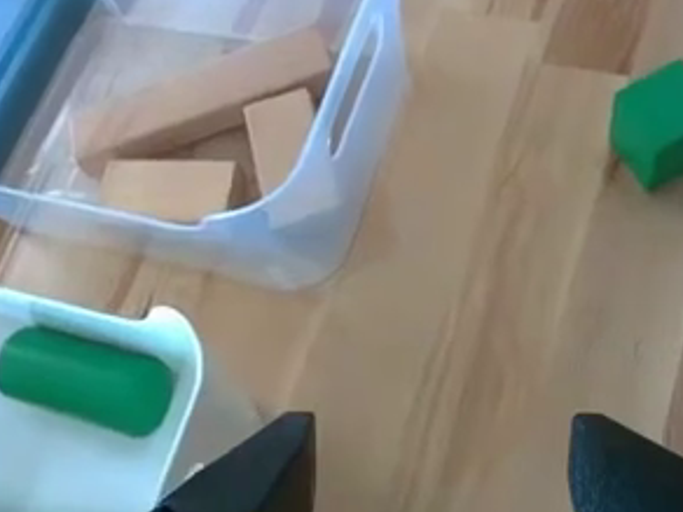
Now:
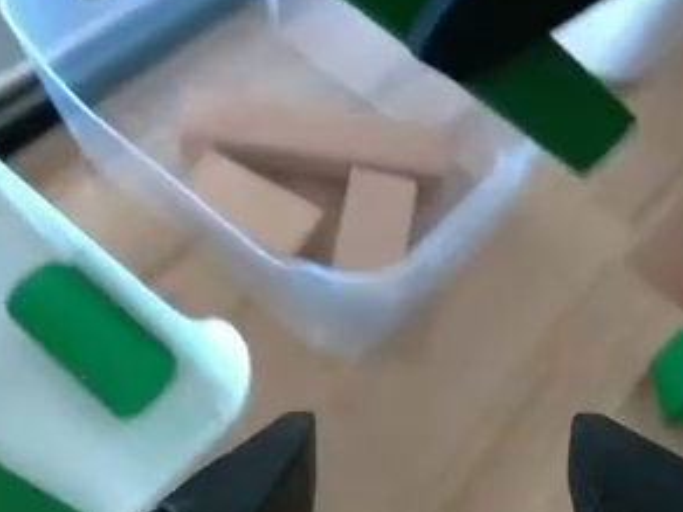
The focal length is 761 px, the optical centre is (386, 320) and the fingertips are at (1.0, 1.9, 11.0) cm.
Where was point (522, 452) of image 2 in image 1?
[521, 284]
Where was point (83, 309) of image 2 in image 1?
[60, 357]
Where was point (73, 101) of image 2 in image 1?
out of view
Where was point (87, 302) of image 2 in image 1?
[62, 349]
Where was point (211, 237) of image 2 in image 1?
[149, 238]
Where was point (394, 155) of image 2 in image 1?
[276, 74]
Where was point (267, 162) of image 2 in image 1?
[166, 144]
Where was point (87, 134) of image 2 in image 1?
[4, 207]
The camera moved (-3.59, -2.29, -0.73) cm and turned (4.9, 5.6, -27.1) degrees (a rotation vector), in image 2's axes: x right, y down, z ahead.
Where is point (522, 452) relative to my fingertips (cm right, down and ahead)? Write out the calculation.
Same point in image 1: (521, 284)
Lens distortion: small
Without the rotation = (521, 284) rotated by (-4.9, -5.6, 27.1) degrees = (435, 394)
Disparity in x = 435 - 522 = -87 px
Pixels from centre = 435 - 386 = 49 px
Depth = (focal length * move right - pixels from centre * move ahead) / disparity = (761 * (-3.59) - 49 * (-0.73)) / (-87) = (-2731.99 - (-35.77)) / (-87) = -2696.22 / (-87) = 31.0 cm
Right of the camera = (x - centre x) * depth / focal length = (522 - 386) * 31.0 / 761 = 5.5 cm
Down from the camera = (y - centre y) * depth / focal length = (452 - 320) * 31.0 / 761 = 5.4 cm
Offset = (right, down, depth) - fingertips = (5.5, 5.4, 31.0) - (1.0, 1.9, 11.0) = (4.5, 3.5, 20.0) cm
Between the fingers? no
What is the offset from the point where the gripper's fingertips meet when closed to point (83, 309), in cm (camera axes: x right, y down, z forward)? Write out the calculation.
Same point in image 1: (60, 357)
Lens distortion: small
Without the rotation = (60, 357) rotated by (-4.9, -5.6, 27.1) degrees = (-24, 245)
Disparity in x = -24 - 83 = -107 px
Pixels from centre = -24 - 386 = -410 px
Depth = (focal length * move right - pixels from centre * move ahead) / disparity = (761 * (-3.59) - (-410) * (-0.73)) / (-107) = (-2731.99 - 299.3) / (-107) = -3031.29 / (-107) = 28.3 cm
Right of the camera = (x - centre x) * depth / focal length = (83 - 386) * 28.3 / 761 = -11.3 cm
Down from the camera = (y - centre y) * depth / focal length = (309 - 320) * 28.3 / 761 = -0.4 cm
Offset = (right, down, depth) - fingertips = (-11.3, -0.4, 28.3) - (1.0, 1.9, 11.0) = (-12.3, -2.3, 17.3) cm
Between the fingers? no
